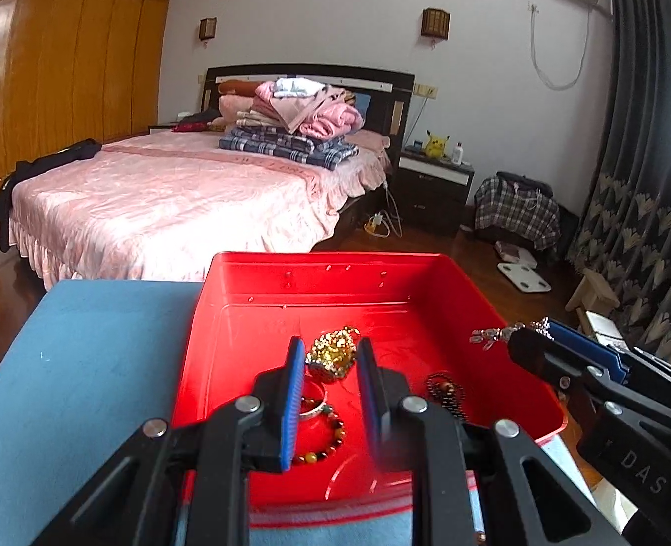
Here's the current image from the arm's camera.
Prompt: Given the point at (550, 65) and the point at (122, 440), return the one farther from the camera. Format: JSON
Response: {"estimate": "point at (550, 65)"}

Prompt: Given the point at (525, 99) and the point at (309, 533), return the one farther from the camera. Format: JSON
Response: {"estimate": "point at (525, 99)"}

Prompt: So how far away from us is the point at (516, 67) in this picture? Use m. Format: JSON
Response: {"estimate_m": 1.53}

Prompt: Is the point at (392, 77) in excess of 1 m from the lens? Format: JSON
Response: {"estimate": true}

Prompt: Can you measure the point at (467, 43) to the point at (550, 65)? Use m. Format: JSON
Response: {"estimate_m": 0.64}

